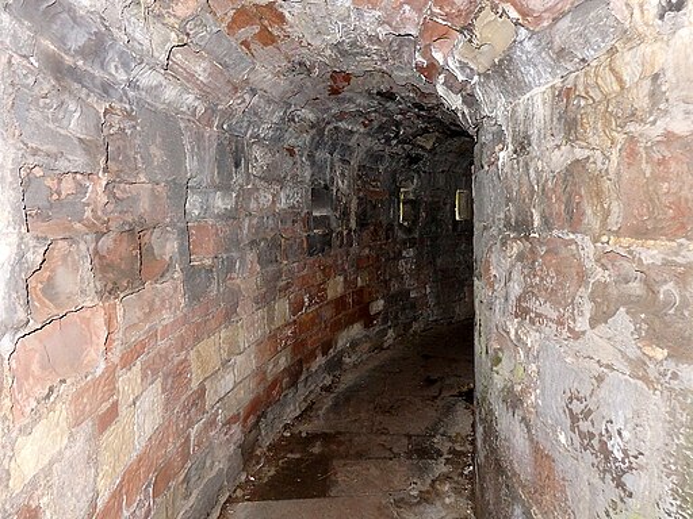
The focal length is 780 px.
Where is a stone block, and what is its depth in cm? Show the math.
Location: (57, 356)
Edges: (12, 395), (104, 314)
Apparent span = √((104 - 12)² + (395 - 314)²) = 123 px
Real span ≈ 34.0 cm
Distance from the camera = focal length × real span / apparent span = 780 × 34.0 / 123 = 215.6 cm
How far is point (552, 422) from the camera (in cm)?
225.0
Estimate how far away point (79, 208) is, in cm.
228.7
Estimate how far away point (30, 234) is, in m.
2.049
